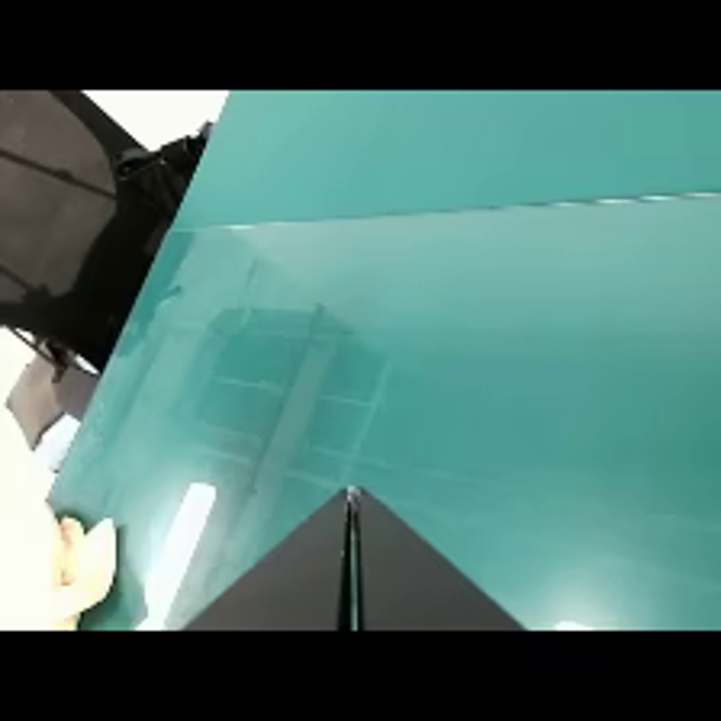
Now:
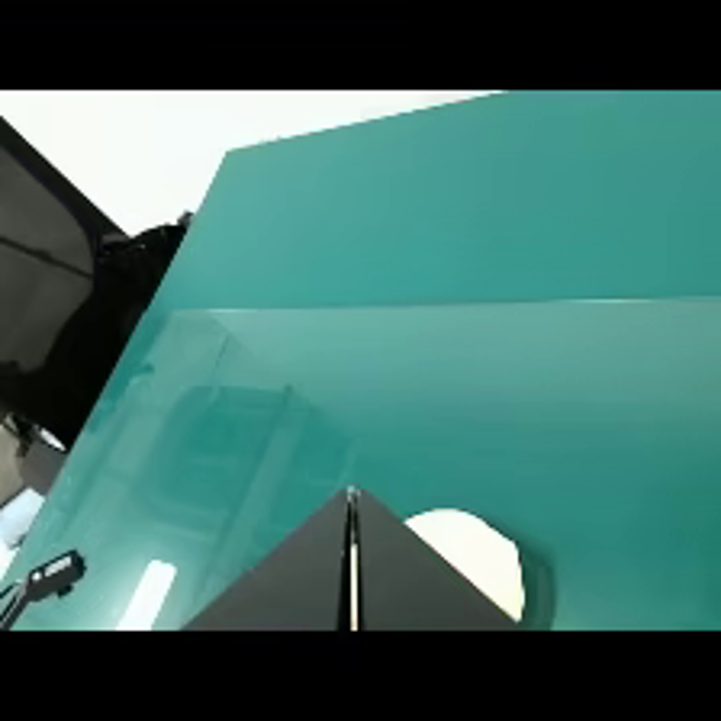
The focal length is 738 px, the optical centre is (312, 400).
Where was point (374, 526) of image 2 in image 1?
on the gripper
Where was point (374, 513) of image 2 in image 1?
on the gripper
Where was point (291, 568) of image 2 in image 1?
on the gripper
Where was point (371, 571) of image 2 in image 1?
on the gripper
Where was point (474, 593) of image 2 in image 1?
on the gripper
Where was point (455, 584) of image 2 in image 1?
on the gripper
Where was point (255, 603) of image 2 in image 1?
on the gripper
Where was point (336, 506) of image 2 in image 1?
on the gripper
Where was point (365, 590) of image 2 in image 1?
on the gripper
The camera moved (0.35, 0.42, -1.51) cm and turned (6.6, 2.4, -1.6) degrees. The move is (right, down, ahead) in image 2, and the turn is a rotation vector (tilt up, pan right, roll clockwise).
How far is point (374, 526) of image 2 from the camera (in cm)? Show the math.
Match in image 1: it moves with the camera, so can't triangulate
Depth ≈ 14.6 cm
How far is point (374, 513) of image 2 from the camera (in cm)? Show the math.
Match in image 1: it moves with the camera, so can't triangulate
Depth ≈ 15.3 cm
